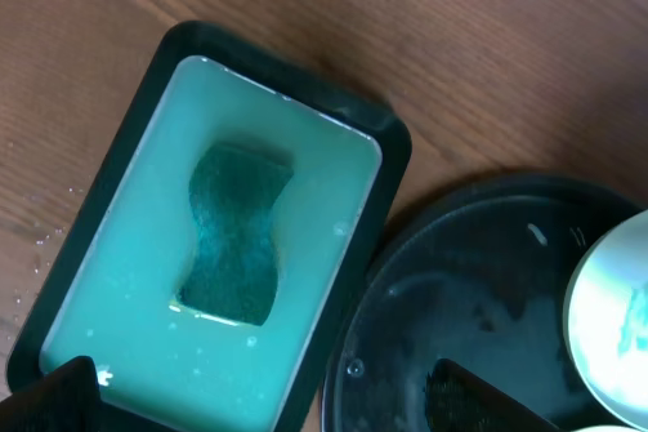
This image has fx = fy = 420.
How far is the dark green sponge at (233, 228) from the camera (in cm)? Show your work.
Real size ≈ 11.6 cm
Opposite edges: (222, 316), (245, 147)
Apparent size = √((245 - 222)² + (316 - 147)²) = 171 px
Distance = focal length · real size / apparent size = 420 · 11.6 / 171 = 28.5 cm
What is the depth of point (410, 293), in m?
0.325
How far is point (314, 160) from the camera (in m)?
0.320
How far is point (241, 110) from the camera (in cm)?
31.3
